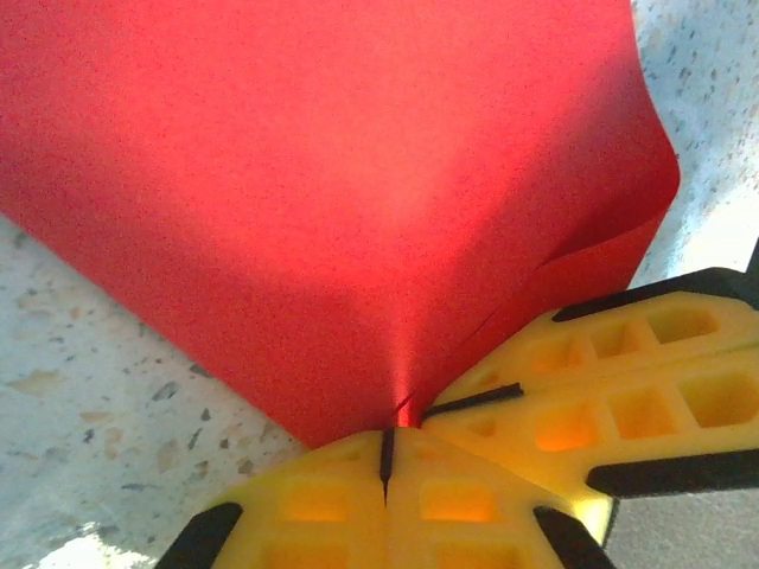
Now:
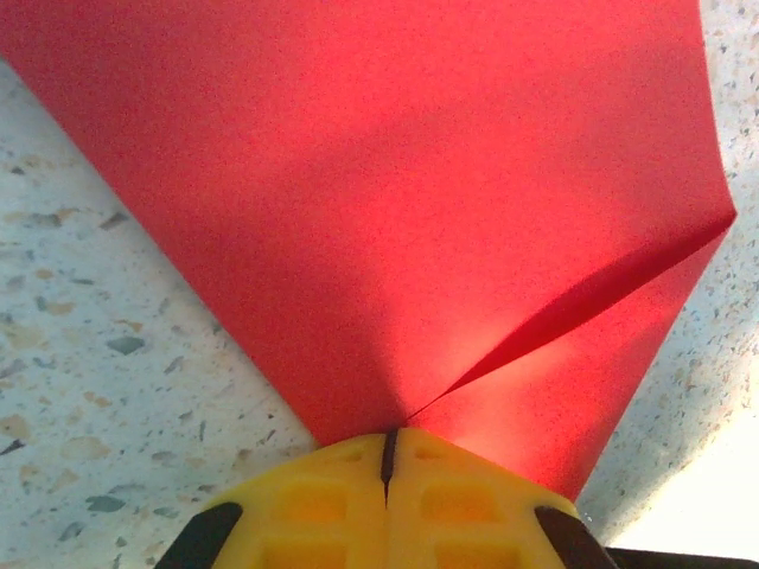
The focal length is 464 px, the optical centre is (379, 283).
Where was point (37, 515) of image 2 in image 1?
[140, 363]
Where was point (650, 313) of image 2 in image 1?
hidden
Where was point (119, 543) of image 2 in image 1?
[202, 417]
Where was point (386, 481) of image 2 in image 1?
on the gripper
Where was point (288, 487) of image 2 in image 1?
on the gripper
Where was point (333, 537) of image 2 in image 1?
on the gripper
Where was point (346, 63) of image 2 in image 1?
out of view
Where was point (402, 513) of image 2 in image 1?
on the gripper
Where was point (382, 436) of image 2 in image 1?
on the gripper
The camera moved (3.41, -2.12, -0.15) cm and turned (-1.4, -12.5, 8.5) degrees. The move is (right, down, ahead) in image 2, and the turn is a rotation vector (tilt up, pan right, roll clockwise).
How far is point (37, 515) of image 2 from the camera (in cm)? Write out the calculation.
Match in image 1: (140, 363)
Lens distortion: small
With the camera's turn undone = (140, 363) rotated by (1.4, 12.5, -8.5) degrees = (269, 370)
Disparity in x = 269 - 37 = 232 px
Pixels from centre = 269 - 379 = -110 px
Depth = (focal length · move right - pixels from centre · move ahead) / disparity = (464 · 3.41 - (-110) · (-0.15)) / 232 = (1582.24 - 16.5) / 232 = 1565.74 / 232 = 6.7 cm
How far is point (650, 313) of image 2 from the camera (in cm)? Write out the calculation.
Match in image 1: hidden, so can't triangulate
Depth by eye ≈ 11.5 cm
